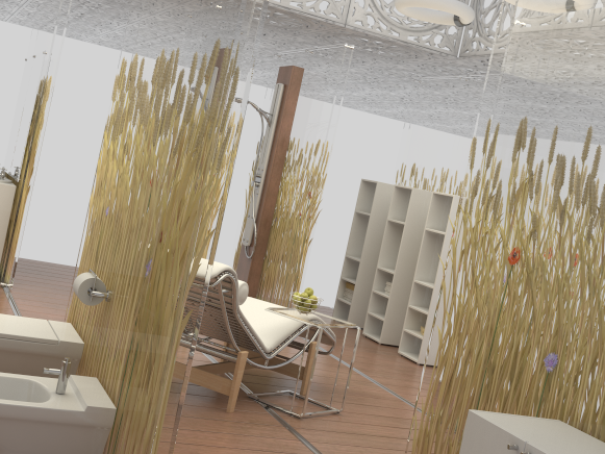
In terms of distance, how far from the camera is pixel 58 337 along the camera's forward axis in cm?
400

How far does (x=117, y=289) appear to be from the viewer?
366cm

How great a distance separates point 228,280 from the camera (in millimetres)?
4906

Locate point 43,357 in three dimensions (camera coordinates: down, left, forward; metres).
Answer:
(0.56, 1.11, 3.96)

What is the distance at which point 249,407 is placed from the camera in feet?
17.3

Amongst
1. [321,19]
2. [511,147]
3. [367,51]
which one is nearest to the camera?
[511,147]

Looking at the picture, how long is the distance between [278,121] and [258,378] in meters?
3.54

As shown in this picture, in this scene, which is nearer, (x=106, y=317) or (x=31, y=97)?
(x=106, y=317)

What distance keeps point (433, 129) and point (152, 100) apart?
5656 millimetres

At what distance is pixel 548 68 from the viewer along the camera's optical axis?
3439 mm

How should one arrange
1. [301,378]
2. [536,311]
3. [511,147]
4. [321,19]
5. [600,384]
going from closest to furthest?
1. [600,384]
2. [536,311]
3. [511,147]
4. [301,378]
5. [321,19]

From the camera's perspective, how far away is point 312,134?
27.9ft

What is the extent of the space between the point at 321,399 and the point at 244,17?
3.37 metres

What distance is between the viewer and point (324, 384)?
20.7 ft

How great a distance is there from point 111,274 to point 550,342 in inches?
68.8

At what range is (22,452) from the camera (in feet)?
10.7

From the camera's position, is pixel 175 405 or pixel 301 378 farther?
pixel 301 378

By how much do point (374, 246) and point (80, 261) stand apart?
199 inches

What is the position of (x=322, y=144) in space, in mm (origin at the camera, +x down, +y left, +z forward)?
(-744, -177, 8270)

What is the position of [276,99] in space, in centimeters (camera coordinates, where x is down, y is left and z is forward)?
(-125, 26, 903)

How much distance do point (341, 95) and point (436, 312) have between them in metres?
4.68

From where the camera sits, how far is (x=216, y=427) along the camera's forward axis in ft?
15.5

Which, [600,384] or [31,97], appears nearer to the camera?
[600,384]
